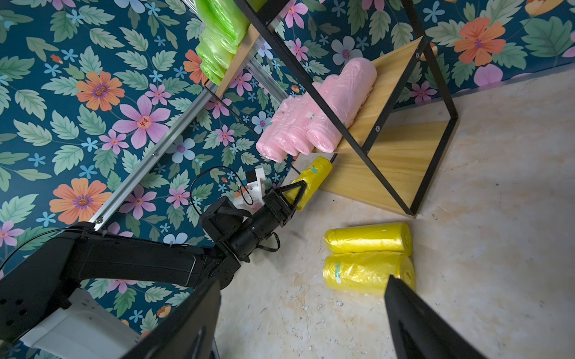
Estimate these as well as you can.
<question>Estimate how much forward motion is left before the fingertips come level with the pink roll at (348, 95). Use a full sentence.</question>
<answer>In the gripper's forward direction, the gap from the tips to the pink roll at (348, 95) measures 9.3 inches.</answer>
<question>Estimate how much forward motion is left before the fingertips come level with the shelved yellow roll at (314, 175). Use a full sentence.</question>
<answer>In the gripper's forward direction, the gap from the tips to the shelved yellow roll at (314, 175) measures 13.5 inches.</answer>
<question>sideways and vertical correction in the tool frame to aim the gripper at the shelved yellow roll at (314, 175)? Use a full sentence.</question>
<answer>The alignment correction needed for the shelved yellow roll at (314, 175) in the gripper frame is 1.5 inches to the right and 4.5 inches down.</answer>
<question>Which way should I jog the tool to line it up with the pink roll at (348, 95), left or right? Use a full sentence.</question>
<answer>For alignment with the pink roll at (348, 95), the direction of travel is right.</answer>
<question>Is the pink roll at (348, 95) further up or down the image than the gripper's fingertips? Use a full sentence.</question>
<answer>The pink roll at (348, 95) is further up in the image.</answer>
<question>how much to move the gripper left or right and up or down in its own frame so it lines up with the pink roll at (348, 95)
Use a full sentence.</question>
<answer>Aligning the claw with the pink roll at (348, 95) in the gripper's frame takes 2.7 inches to the right and 2.2 inches up.</answer>
